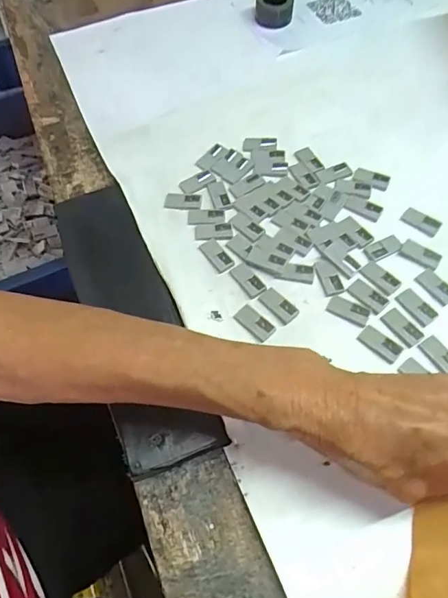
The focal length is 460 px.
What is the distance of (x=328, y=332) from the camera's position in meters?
0.313

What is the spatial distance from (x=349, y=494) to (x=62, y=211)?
0.284m

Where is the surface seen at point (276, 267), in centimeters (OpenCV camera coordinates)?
(3.8, -2.2, 33.4)

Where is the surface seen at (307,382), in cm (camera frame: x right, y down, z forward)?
(4.0, 4.0, 22.1)

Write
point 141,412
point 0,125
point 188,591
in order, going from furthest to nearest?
1. point 0,125
2. point 141,412
3. point 188,591

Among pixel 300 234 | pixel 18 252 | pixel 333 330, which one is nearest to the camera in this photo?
pixel 333 330

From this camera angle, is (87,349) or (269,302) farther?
(269,302)

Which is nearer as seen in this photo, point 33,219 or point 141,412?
point 141,412

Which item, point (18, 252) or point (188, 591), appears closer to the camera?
point (188, 591)

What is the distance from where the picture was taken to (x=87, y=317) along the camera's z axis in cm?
24.0

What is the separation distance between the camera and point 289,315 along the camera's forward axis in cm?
31.7

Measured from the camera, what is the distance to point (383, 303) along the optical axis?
323 millimetres

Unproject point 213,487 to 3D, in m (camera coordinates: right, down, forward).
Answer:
(-0.006, 0.110, 0.267)

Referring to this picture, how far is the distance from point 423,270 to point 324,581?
0.702 ft

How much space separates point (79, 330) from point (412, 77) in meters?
0.395

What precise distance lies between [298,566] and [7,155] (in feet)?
1.985

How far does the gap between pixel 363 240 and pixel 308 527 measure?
0.203m

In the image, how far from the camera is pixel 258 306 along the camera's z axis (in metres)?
0.322

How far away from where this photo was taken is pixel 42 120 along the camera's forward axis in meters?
0.425

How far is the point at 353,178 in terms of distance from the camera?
1.238 ft

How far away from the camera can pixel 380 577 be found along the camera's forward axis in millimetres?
240

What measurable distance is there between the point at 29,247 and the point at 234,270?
30.5 cm

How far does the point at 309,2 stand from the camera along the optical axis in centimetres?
49.4
